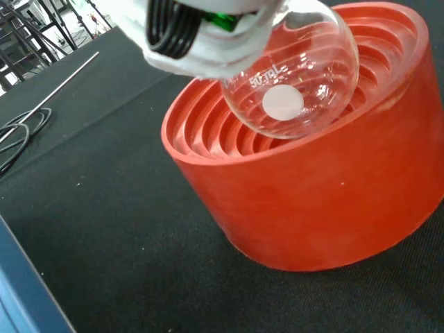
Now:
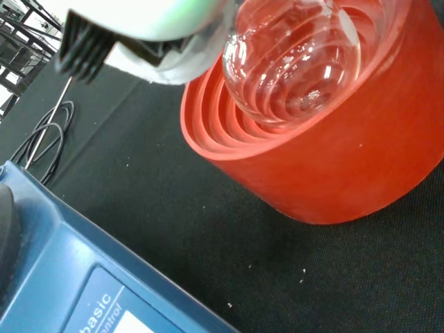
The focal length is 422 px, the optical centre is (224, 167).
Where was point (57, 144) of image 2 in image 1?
[18, 146]
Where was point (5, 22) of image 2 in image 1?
[24, 26]
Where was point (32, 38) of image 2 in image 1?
[45, 48]
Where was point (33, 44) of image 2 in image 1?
[43, 53]
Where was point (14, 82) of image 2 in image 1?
[12, 83]
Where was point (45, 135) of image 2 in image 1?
[11, 134]
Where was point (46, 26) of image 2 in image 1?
[62, 42]
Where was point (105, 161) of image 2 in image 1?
[59, 175]
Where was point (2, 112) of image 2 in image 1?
out of view
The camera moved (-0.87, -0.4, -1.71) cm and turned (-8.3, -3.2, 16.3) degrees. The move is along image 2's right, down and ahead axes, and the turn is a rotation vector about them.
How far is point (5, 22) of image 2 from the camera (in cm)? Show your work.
Same point in image 1: (24, 26)
Lens distortion: small
Without the rotation = (24, 26) rotated by (8.3, 3.2, -16.3) degrees = (2, 22)
Parallax in x = 2 - 5 = -3 px, too small to triangulate
Depth by eye ≈ 306.9 cm
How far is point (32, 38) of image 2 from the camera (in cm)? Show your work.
Same point in image 1: (45, 48)
Lens distortion: small
Without the rotation = (45, 48) rotated by (8.3, 3.2, -16.3) degrees = (30, 38)
Parallax in x = 30 - 32 = -2 px, too small to triangulate
Depth by eye ≈ 304.5 cm
